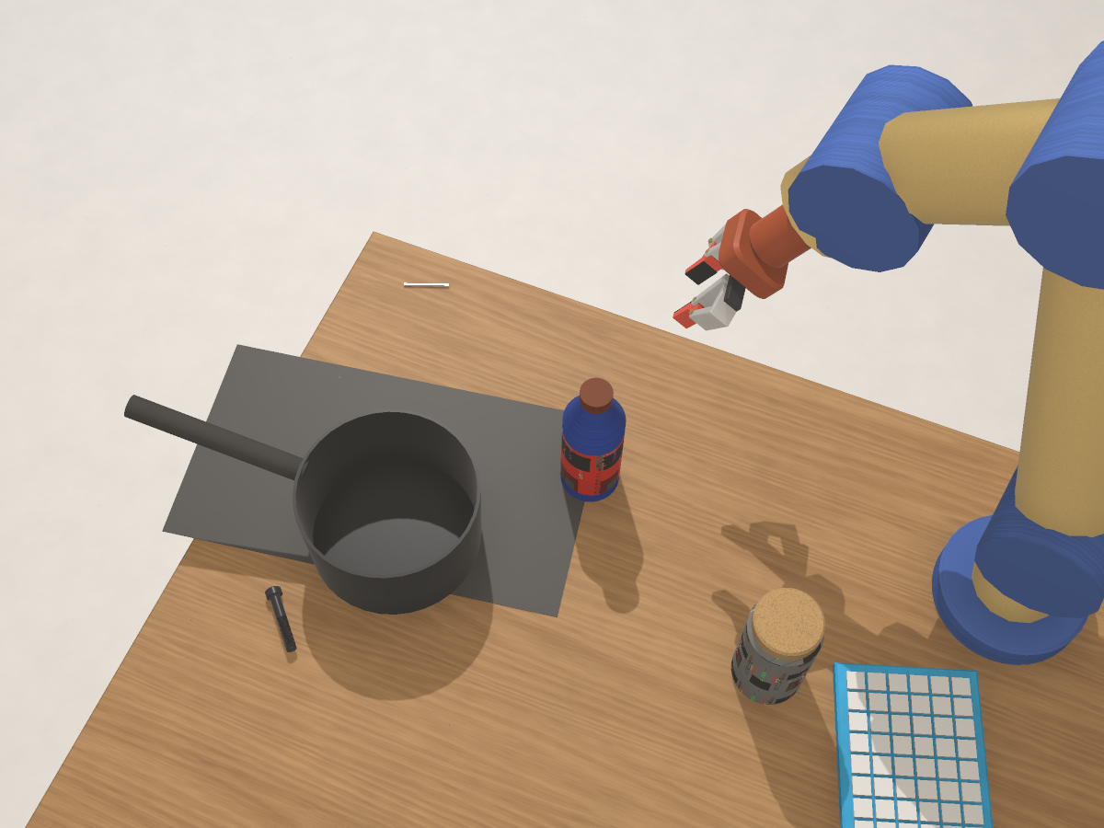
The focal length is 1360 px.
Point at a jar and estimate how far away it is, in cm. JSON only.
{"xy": [777, 646], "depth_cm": 112.1}
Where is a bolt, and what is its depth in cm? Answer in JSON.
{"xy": [281, 616], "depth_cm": 125.5}
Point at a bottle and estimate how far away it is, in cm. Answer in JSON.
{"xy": [592, 442], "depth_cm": 122.7}
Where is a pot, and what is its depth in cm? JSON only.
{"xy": [368, 500], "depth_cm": 132.3}
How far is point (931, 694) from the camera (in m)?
1.224
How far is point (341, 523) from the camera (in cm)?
131.1
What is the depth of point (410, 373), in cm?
140.0
